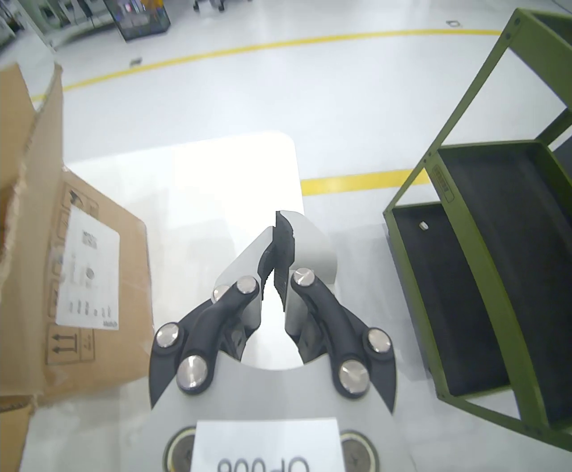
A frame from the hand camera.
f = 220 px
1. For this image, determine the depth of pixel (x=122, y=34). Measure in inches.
82.7in
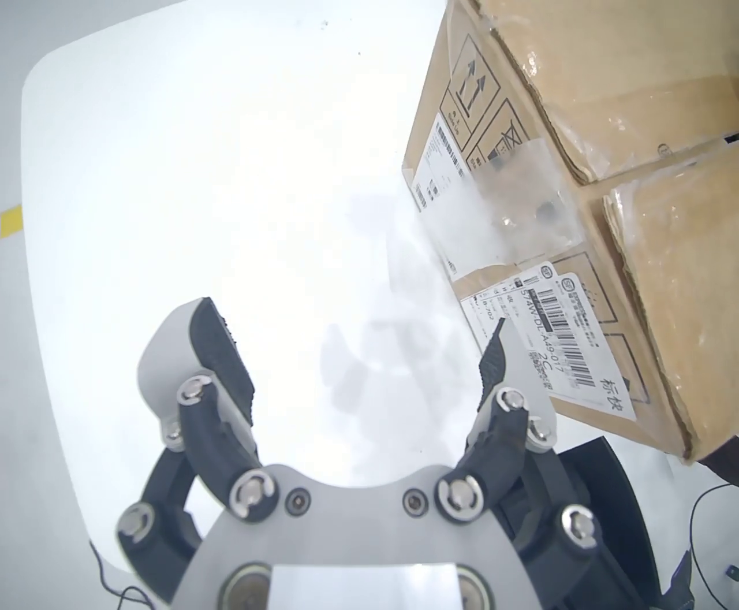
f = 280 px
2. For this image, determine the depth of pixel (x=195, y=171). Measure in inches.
10.7in
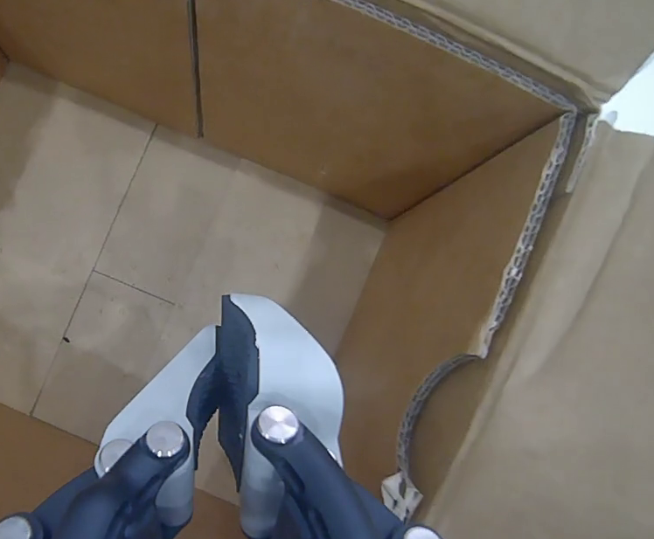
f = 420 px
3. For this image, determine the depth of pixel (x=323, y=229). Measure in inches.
12.0in
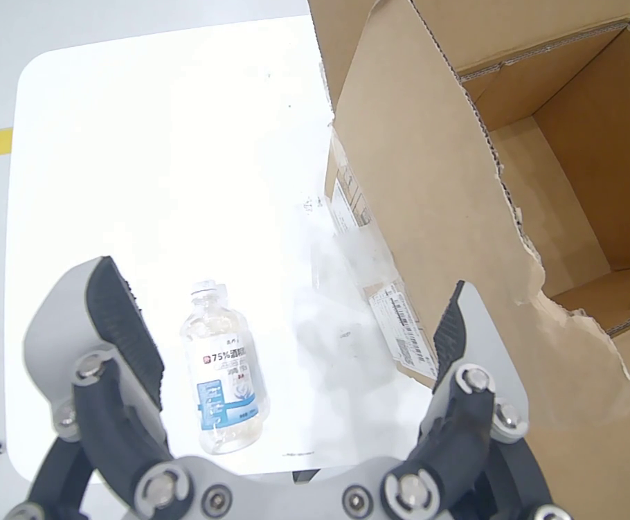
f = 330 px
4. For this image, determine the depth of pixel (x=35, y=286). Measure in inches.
15.5in
